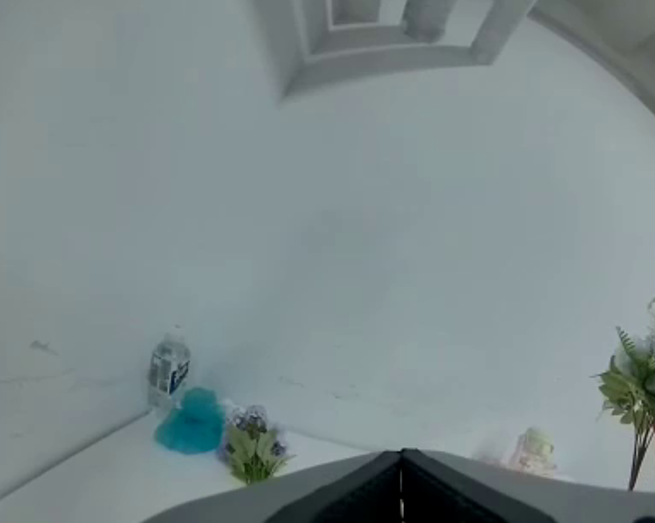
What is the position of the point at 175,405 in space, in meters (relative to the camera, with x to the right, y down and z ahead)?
(-0.322, 0.268, 0.455)

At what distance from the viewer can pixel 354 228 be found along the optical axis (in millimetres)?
626

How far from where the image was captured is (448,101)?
67.1cm

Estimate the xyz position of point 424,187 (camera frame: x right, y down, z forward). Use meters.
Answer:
(0.238, -0.197, 0.628)

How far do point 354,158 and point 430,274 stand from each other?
350mm

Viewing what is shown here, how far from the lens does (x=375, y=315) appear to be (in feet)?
1.917

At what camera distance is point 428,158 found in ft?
2.107

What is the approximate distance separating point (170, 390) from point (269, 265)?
34.1cm

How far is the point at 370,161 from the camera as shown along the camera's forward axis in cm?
65.4

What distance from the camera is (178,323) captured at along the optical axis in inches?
21.93

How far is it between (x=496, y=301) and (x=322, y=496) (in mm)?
660

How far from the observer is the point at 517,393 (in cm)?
50.4

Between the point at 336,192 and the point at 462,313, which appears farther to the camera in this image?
the point at 336,192

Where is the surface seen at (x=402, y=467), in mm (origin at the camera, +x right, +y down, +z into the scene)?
(26, 80, 77)

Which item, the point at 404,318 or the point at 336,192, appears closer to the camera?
the point at 404,318

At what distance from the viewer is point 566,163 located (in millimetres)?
606

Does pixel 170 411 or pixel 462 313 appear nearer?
pixel 170 411

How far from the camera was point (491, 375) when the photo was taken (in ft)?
1.719

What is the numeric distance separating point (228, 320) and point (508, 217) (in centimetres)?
76.8

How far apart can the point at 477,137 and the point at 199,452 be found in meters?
0.994

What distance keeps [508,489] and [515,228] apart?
2.368 feet
